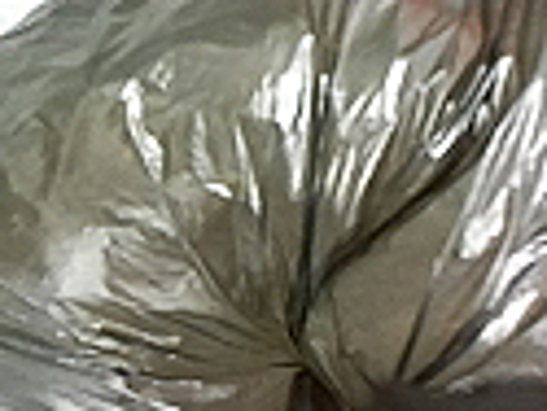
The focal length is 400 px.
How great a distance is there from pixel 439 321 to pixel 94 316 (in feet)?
0.360

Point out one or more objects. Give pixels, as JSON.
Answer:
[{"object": "translucent grey-brown trash bag", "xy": [115, 220]}]

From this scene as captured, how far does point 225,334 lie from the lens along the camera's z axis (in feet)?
0.439

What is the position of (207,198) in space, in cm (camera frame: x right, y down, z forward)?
(-2.1, -0.2, 12.5)

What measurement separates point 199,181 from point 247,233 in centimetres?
2.3

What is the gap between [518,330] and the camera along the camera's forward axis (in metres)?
0.118

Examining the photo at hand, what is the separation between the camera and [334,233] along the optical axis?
0.415ft

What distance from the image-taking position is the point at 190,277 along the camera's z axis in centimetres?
12.8

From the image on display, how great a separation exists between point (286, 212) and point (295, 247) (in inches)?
0.47

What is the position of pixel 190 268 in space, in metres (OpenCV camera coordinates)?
(-0.027, 0.021, 0.127)

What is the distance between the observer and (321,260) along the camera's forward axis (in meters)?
0.129

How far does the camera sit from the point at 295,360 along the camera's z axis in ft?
0.452

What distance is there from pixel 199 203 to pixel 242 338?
0.049 metres

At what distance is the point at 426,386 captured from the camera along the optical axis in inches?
4.85

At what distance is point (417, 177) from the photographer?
124 mm
